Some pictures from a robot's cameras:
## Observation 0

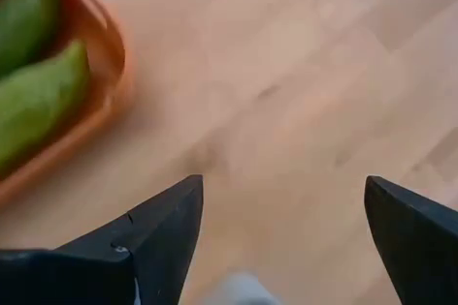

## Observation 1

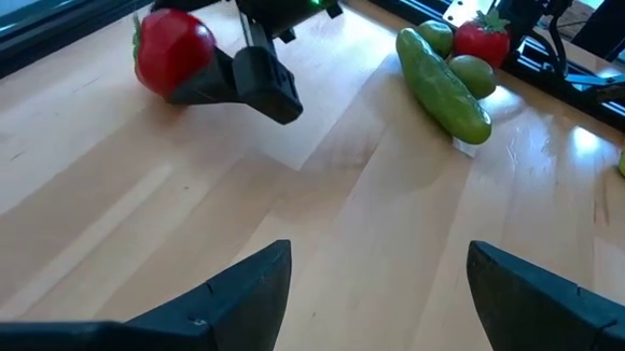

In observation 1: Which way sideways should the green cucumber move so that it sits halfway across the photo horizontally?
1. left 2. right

1

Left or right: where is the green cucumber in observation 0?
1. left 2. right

1

